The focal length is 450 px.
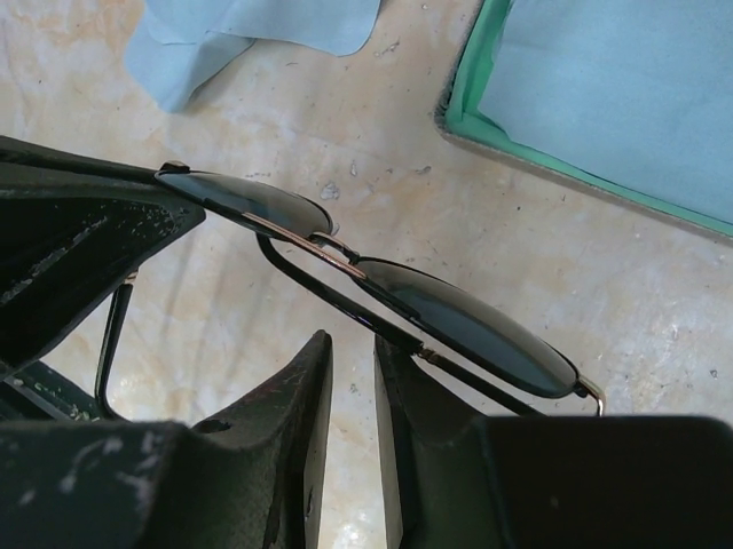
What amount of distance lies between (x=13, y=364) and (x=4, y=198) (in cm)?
5.3

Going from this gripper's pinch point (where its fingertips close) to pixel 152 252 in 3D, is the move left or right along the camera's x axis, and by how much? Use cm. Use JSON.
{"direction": "left", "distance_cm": 7.3}

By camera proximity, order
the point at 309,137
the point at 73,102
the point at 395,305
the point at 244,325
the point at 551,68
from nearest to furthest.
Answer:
the point at 395,305 < the point at 551,68 < the point at 309,137 < the point at 244,325 < the point at 73,102

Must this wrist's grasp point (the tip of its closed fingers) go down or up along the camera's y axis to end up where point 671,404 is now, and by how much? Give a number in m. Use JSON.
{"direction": "down", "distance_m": 0.026}

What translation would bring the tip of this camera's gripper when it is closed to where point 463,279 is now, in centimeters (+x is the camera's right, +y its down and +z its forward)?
(4.4, -2.0, 3.6)

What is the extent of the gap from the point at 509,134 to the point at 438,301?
3.20 inches

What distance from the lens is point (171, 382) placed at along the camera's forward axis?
9.59 inches

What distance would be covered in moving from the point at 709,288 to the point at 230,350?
0.675 feet

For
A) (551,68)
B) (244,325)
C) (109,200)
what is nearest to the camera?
(109,200)

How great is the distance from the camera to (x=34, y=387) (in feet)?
0.942

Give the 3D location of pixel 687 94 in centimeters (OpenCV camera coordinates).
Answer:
(10.8, -6.2, 14.9)

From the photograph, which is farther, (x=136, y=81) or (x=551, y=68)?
(x=136, y=81)

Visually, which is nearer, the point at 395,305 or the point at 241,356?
the point at 395,305

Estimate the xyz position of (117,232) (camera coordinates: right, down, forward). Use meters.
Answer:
(-0.082, -0.015, 0.146)

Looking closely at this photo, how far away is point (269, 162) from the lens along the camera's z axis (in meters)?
0.212

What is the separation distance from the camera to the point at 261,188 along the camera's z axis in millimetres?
153

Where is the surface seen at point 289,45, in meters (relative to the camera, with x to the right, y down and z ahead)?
(-0.035, -0.107, 0.204)

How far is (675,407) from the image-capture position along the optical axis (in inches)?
6.41

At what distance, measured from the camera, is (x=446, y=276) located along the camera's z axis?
18.7 centimetres

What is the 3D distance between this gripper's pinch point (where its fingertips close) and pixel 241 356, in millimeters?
99

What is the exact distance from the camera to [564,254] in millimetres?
172

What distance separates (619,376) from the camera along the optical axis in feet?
0.552

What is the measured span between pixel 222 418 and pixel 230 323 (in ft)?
0.509

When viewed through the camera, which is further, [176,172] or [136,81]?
[136,81]

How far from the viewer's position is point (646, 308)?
0.164 meters

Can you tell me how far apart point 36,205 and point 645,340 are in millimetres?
203

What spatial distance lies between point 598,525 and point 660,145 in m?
0.165
